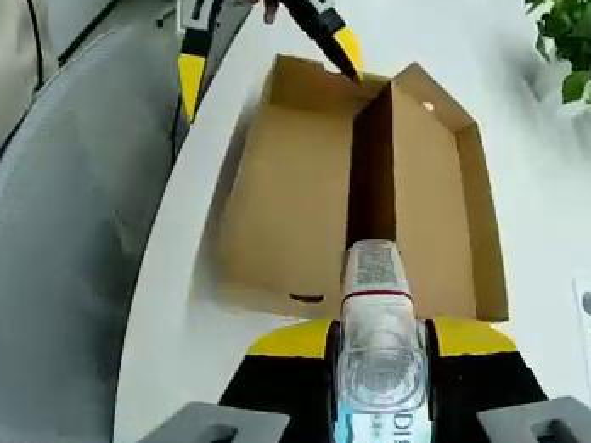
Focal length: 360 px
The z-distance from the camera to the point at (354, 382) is 10.0 centimeters.
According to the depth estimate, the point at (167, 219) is 39.8 centimeters from the camera.
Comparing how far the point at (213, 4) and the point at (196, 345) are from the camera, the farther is the point at (196, 345).
